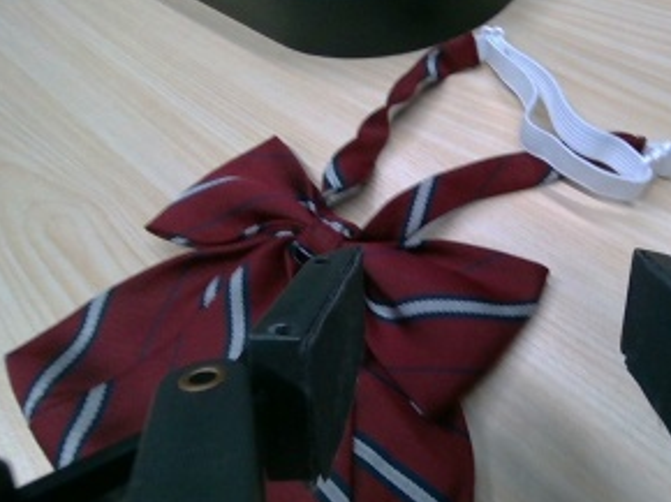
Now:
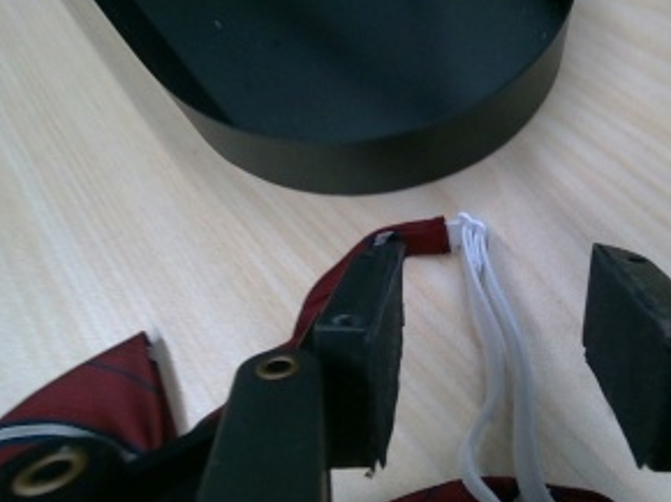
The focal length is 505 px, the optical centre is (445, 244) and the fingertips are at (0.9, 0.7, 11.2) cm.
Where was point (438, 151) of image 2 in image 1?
[454, 5]
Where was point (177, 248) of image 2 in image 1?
[284, 101]
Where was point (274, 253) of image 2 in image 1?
[357, 91]
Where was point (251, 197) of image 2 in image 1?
[331, 68]
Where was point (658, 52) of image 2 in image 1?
out of view
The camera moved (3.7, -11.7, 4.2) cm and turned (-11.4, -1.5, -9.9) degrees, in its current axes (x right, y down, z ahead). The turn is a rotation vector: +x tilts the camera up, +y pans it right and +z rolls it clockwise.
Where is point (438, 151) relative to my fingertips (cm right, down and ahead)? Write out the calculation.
Match in image 1: (454, 5)
Lens distortion: small
With the camera's turn undone = (454, 5) rotated by (11.4, 1.5, 9.9) degrees = (525, -126)
Shift in y = -126 - 151 = -277 px
Pixels from centre = -126 - 244 = -370 px
Depth = (focal length · move down - pixels from centre · move ahead) / shift = (505 · (-11.7) - (-370) · 4.2) / (-277) = (-5908.5 - (-1554)) / (-277) = -4354.5 / (-277) = 15.7 cm
Right of the camera = (x - centre x) · depth / focal length = (438 - 445) · 15.7 / 505 = -0.2 cm
Down from the camera = (y - centre y) · depth / focal length = (151 - 244) · 15.7 / 505 = -2.9 cm
Offset = (right, down, depth) - fingertips = (-0.2, -2.9, 15.7) - (0.9, 0.7, 11.2) = (-1.1, -3.6, 4.5) cm
Between the fingers? no
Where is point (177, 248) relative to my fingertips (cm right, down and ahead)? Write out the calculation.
Match in image 1: (284, 101)
Lens distortion: small
With the camera's turn undone = (284, 101) rotated by (11.4, 1.5, 9.9) degrees = (323, -41)
Shift in y = -41 - 248 = -289 px
Pixels from centre = -41 - 244 = -285 px
Depth = (focal length · move down - pixels from centre · move ahead) / shift = (505 · (-11.7) - (-285) · 4.2) / (-289) = (-5908.5 - (-1197)) / (-289) = -4711.5 / (-289) = 16.3 cm
Right of the camera = (x - centre x) · depth / focal length = (177 - 445) · 16.3 / 505 = -8.7 cm
Down from the camera = (y - centre y) · depth / focal length = (248 - 244) · 16.3 / 505 = 0.1 cm
Offset = (right, down, depth) - fingertips = (-8.7, 0.1, 16.3) - (0.9, 0.7, 11.2) = (-9.6, -0.6, 5.1) cm
Between the fingers? no
